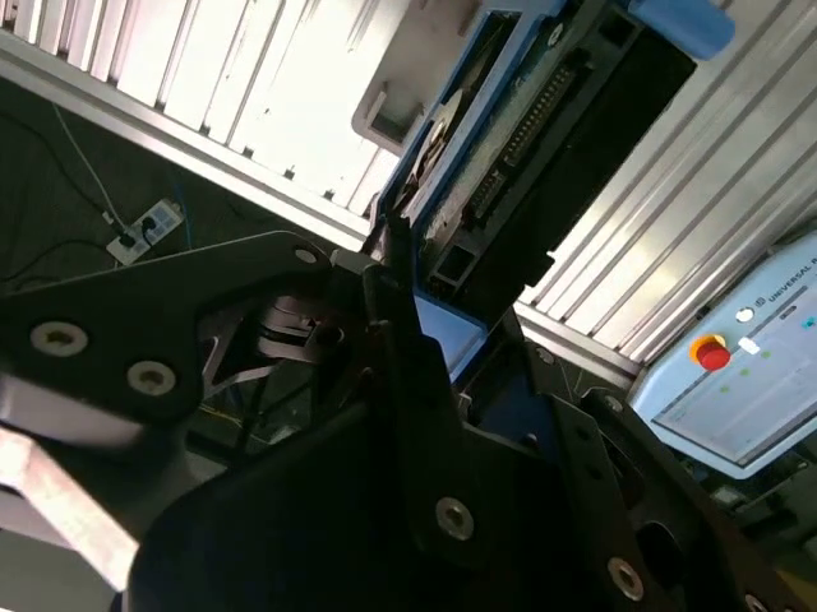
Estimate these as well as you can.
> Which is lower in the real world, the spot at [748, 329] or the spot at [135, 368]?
spot at [748, 329]
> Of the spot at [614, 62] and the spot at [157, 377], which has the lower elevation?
spot at [614, 62]
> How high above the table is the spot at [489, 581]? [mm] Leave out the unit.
418
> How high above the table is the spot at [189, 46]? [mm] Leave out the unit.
0
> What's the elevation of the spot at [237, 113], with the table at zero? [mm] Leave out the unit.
0
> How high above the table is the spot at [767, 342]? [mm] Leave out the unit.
33
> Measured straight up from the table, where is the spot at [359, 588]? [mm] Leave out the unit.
422
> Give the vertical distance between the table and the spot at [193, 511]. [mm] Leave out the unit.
417
